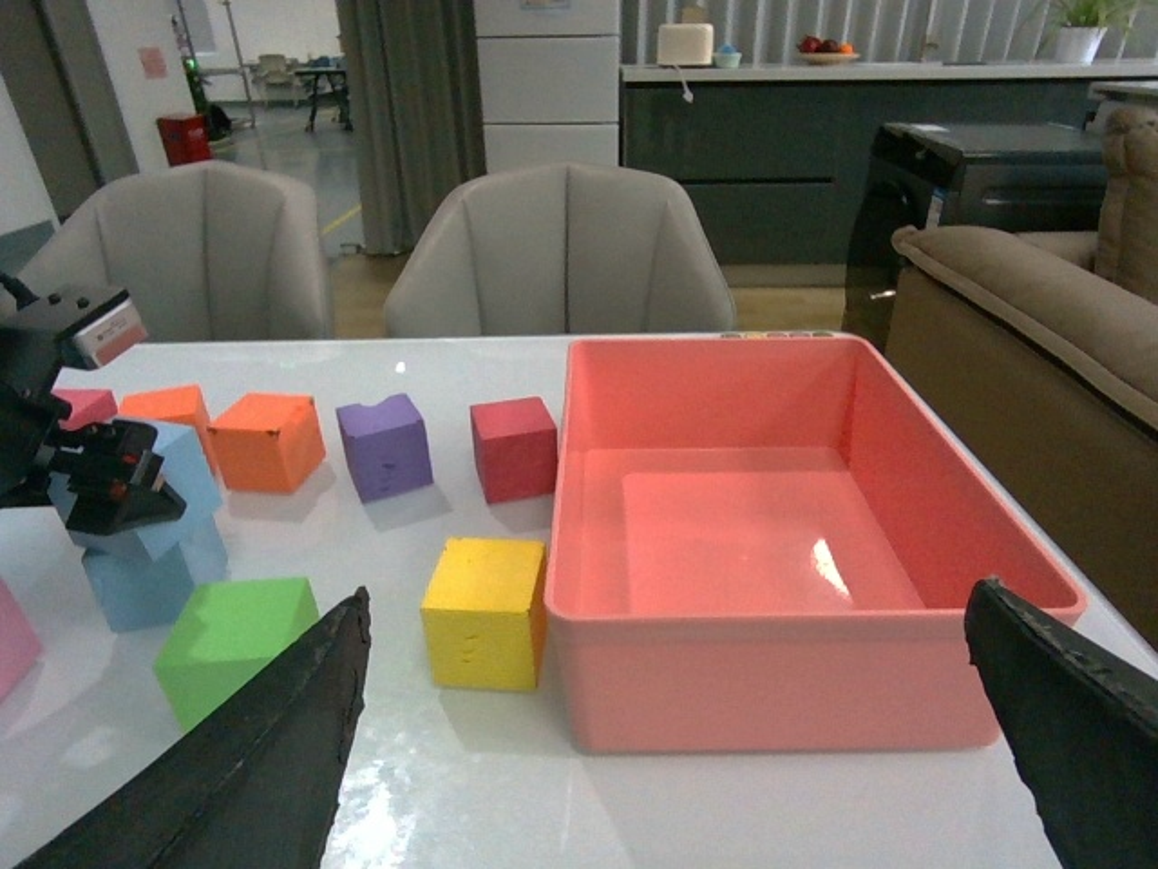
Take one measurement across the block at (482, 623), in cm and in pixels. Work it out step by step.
True span ≈ 8.3 cm
Opposite edges: (480, 687), (486, 540)
Apparent span = √((486 - 480)² + (687 - 540)²) = 147 px
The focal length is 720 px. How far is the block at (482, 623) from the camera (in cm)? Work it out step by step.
Distance = focal length · true span / apparent span = 720 · 8.3 / 147 = 40.7 cm
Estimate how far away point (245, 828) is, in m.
0.070
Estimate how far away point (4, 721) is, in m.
0.402
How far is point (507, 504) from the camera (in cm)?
57.5
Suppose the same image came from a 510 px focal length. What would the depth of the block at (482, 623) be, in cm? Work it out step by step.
Distance = focal length · true span / apparent span = 510 · 8.3 / 147 = 28.8 cm
